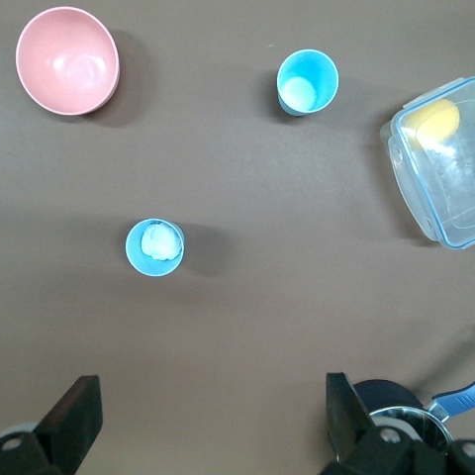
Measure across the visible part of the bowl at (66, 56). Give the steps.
Physical size ≈ 13.0 cm
Edge pixels: (16, 61), (118, 61)
Apparent size = 118 - 16 = 102 px
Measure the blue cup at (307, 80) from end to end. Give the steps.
Physical size ≈ 9.2 cm
Edge pixels: (307, 49), (307, 114)
Apparent size = 114 - 49 = 65 px
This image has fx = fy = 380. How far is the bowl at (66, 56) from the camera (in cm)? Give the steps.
Depth = focal length · physical size / apparent size = 380 · 13.0 / 102 = 48.4 cm
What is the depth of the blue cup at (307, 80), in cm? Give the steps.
Depth = focal length · physical size / apparent size = 380 · 9.2 / 65 = 53.8 cm
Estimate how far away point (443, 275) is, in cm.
59.1
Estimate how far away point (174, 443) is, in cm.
63.0
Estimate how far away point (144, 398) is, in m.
0.62
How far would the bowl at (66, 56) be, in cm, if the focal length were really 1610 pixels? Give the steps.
Depth = focal length · physical size / apparent size = 1610 · 13.0 / 102 = 205.2 cm
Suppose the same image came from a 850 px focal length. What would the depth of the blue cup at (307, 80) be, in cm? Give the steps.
Depth = focal length · physical size / apparent size = 850 · 9.2 / 65 = 120.3 cm
